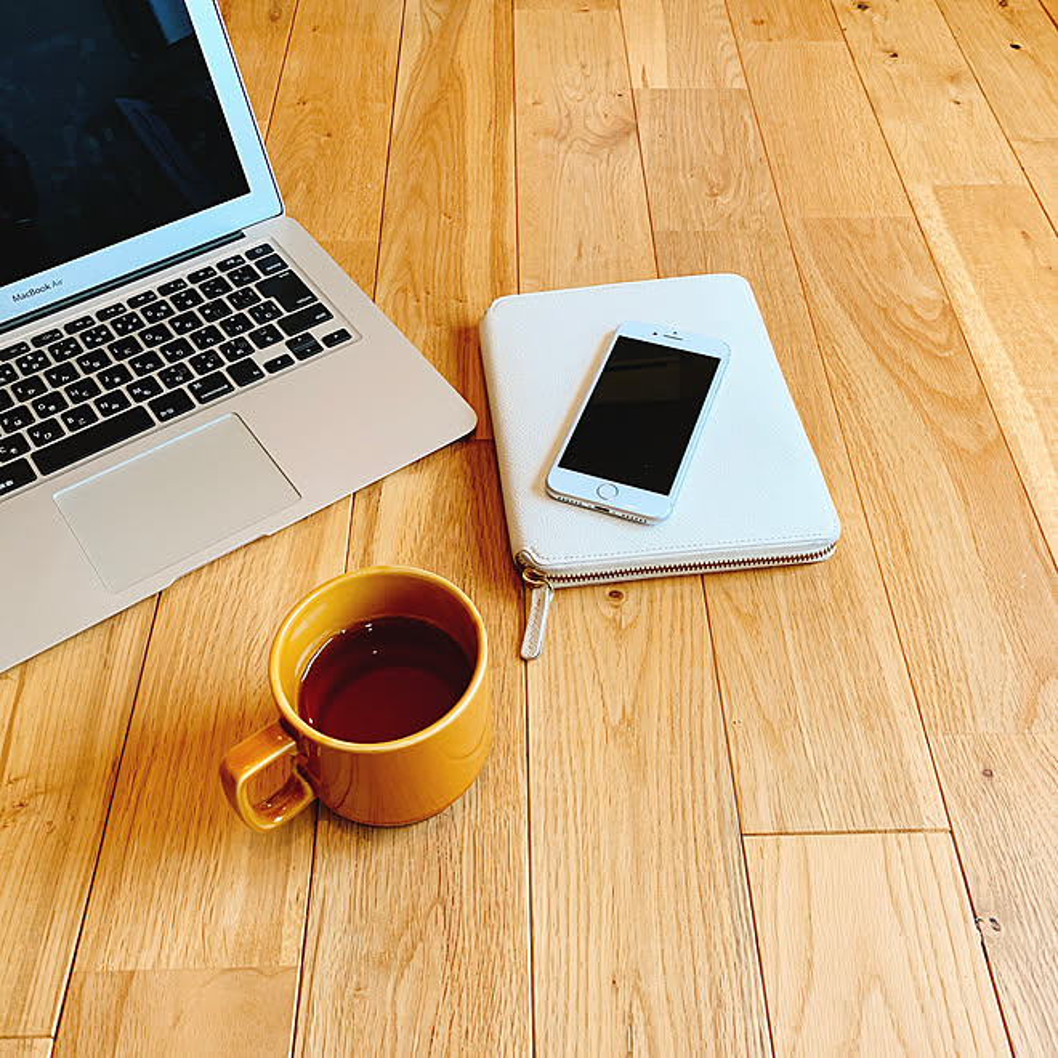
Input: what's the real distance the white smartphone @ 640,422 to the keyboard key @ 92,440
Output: 11.3 in
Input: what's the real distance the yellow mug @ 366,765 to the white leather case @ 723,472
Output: 10.1 in
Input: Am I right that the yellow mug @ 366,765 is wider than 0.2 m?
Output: No
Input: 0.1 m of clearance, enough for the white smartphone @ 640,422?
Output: Yes
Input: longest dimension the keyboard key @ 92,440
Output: 2.5 in
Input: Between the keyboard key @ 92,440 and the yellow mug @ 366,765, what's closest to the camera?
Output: The yellow mug
